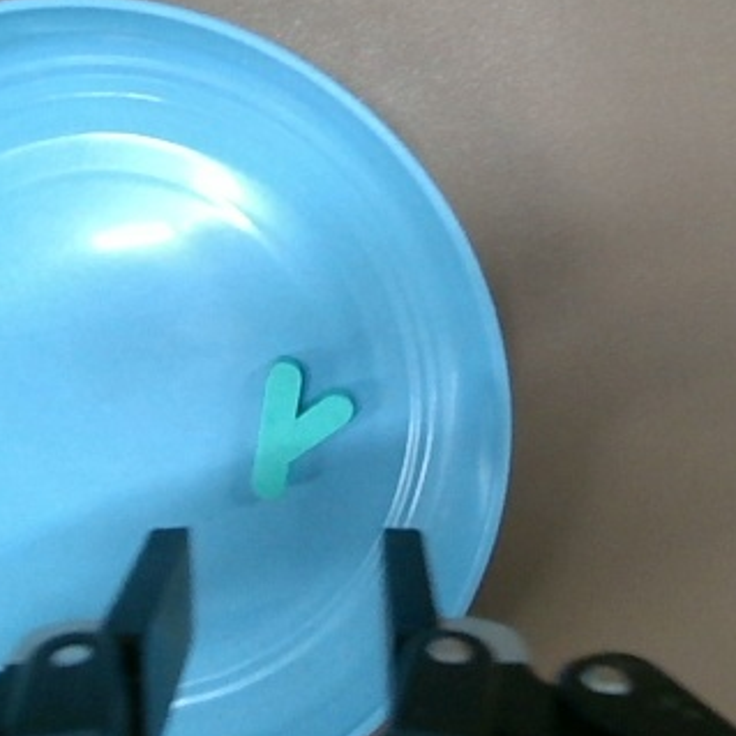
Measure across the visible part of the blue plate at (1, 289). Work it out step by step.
Real size ≈ 15.7 cm
Opposite edges: (39, 623), (169, 7)
Apparent size = √((169 - 39)² + (623 - 7)²) = 630 px
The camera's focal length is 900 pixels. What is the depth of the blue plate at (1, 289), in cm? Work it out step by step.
Depth = focal length × real size / apparent size = 900 × 15.7 / 630 = 22.4 cm
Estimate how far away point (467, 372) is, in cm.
21.3
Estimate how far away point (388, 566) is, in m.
0.14
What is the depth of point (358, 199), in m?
0.21
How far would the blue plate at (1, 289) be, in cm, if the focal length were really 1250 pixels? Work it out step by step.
Depth = focal length × real size / apparent size = 1250 × 15.7 / 630 = 31.2 cm
